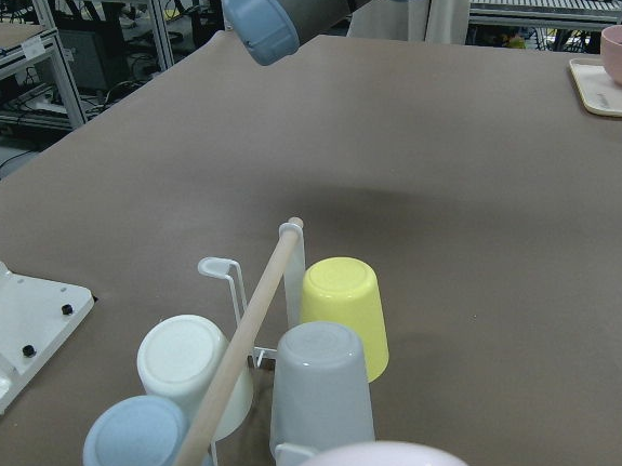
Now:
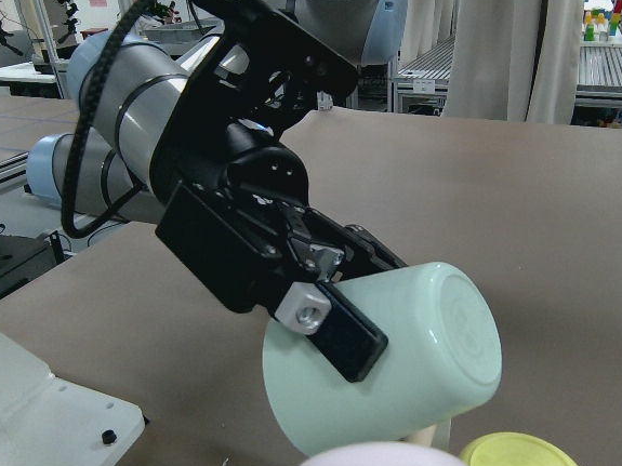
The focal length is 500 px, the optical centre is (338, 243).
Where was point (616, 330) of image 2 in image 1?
[456, 212]
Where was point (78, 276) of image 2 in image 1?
[12, 194]
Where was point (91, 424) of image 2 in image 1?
[50, 302]
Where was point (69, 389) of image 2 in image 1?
[26, 281]
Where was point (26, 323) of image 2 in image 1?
out of view
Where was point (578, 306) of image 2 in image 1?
[432, 197]
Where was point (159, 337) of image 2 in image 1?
[96, 239]
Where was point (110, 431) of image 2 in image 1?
[68, 305]
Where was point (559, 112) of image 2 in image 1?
[455, 30]
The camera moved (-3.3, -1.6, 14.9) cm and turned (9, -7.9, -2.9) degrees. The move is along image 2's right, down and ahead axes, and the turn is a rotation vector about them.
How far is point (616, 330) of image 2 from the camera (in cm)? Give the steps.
Same point in image 1: (456, 212)
Lens distortion: small
Without the rotation = (456, 212) rotated by (-9, 7.9, 2.9) degrees = (532, 299)
Shift in x = 532 − 616 = -84 px
Pixels from centre = 532 − 338 = 194 px
Depth = (focal length × move right − pixels from centre × move ahead) ÷ shift = (500 × (-3.3) − 194 × 14.9) ÷ (-84) = (-1650 − 2890.6) ÷ (-84) = -4540.6 ÷ (-84) = 54.1 cm
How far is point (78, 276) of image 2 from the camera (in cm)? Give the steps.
Same point in image 1: (12, 194)
Lens distortion: small
Without the rotation = (12, 194) rotated by (-9, 7.9, 2.9) degrees = (105, 260)
Shift in x = 105 − 78 = 27 px
Pixels from centre = 105 − 338 = -233 px
Depth = (focal length × move right − pixels from centre × move ahead) ÷ shift = (500 × (-3.3) − (-233) × 14.9) ÷ 27 = (-1650 − (-3471.7)) ÷ 27 = 1821.7 ÷ 27 = 67.5 cm
